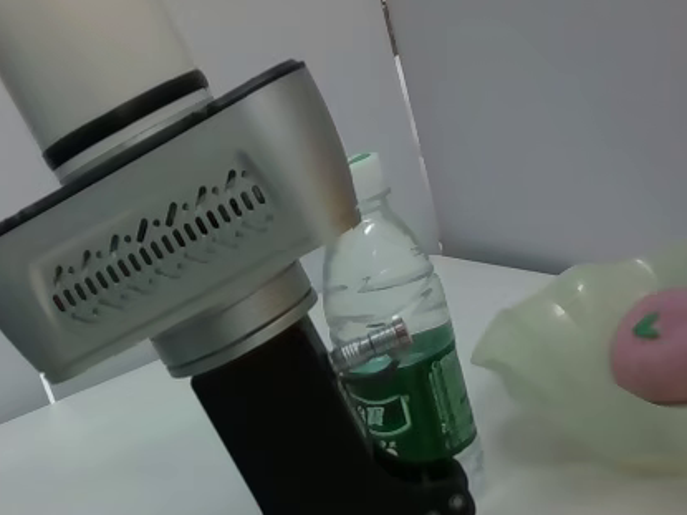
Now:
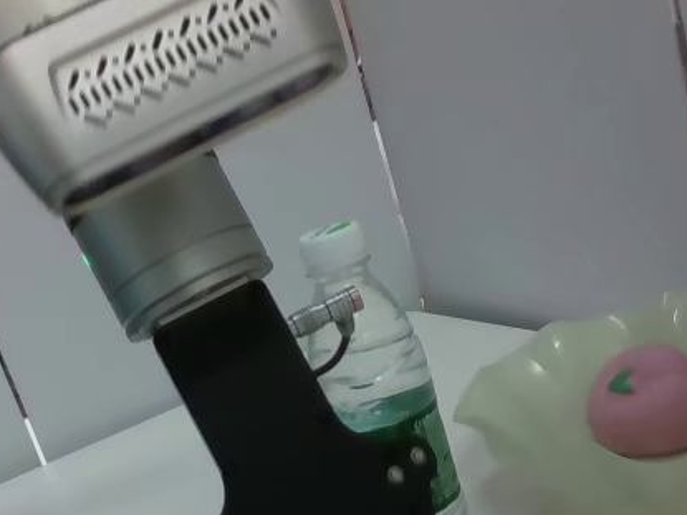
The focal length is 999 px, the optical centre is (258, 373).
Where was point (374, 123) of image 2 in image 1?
[397, 58]
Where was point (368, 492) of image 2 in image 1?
moved
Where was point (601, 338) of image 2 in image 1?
[627, 281]
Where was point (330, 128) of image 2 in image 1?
[350, 62]
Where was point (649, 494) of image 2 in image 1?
[673, 441]
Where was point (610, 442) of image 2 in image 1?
[632, 389]
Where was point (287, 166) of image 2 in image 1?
hidden
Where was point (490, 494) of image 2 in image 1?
[507, 439]
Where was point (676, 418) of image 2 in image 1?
out of view
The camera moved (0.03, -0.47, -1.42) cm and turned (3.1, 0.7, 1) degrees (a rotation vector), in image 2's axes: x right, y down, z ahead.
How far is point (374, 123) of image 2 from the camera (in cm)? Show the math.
Same point in image 1: (397, 58)
Lens distortion: small
Without the rotation = (397, 58) rotated by (-3.1, -0.7, -1) degrees = (378, 115)
Shift in y = 115 − 123 = -8 px, too small to triangulate
Depth by eye ≈ 95.6 cm
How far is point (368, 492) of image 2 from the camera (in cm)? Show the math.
Same point in image 1: it moved, so can't triangulate
Depth by eye ≈ 32.4 cm
